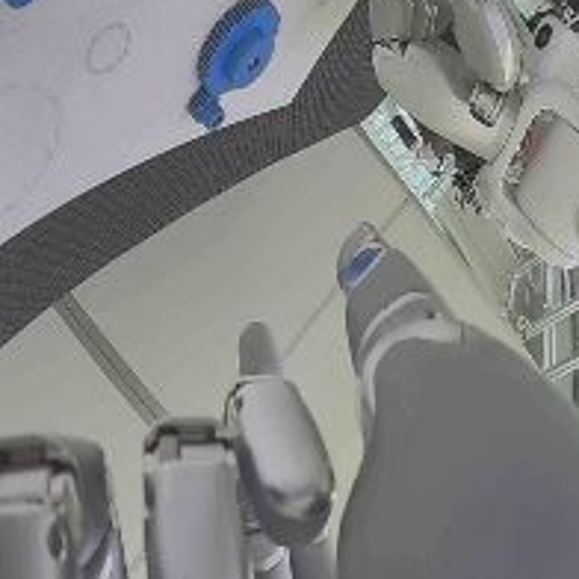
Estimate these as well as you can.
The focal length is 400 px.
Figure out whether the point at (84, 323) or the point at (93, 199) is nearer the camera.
the point at (93, 199)
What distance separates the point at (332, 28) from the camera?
about 0.364 metres
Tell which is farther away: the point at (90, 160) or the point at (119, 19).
the point at (90, 160)
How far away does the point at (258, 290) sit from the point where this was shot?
about 1.134 metres
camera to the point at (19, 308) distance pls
about 0.279 metres
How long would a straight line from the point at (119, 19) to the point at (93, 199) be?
about 0.126 metres
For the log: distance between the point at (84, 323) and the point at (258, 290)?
about 0.471 metres
